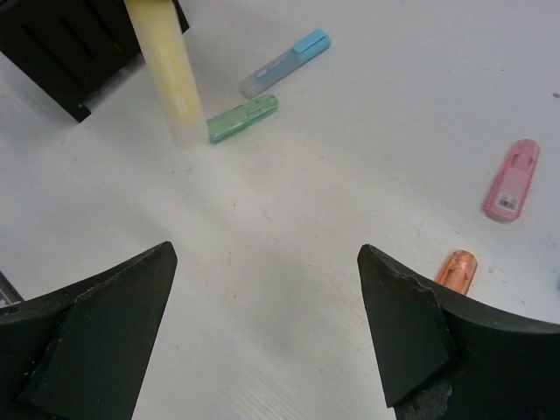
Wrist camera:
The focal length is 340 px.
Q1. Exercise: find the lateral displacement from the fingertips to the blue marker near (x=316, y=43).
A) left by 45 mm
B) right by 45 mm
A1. B

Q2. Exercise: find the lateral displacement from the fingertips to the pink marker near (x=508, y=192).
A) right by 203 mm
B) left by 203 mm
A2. A

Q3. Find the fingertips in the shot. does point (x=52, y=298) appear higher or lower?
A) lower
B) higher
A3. A

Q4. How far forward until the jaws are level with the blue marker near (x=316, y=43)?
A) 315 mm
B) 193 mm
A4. A

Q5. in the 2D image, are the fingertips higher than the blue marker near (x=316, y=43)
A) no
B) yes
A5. A

